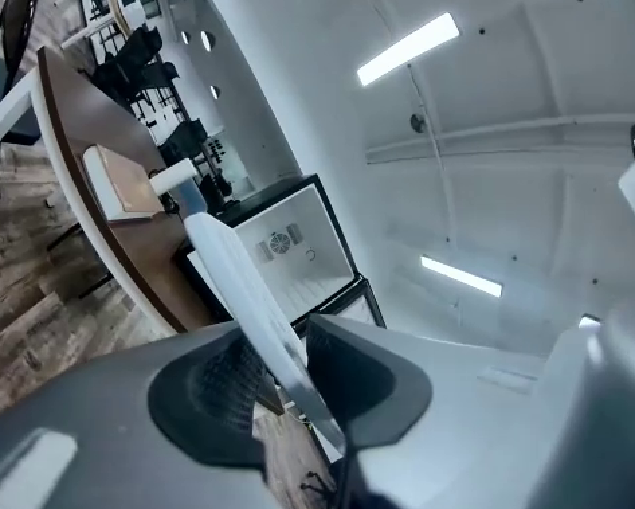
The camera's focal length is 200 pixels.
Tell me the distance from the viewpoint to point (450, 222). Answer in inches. Approx. 98.7 in
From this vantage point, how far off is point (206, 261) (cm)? Approx. 6.7 cm
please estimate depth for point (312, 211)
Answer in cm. Approx. 69.6 cm
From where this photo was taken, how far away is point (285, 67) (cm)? Approx. 226.8 cm
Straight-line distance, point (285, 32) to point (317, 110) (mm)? Approx. 1368 mm
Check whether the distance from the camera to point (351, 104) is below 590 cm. Yes
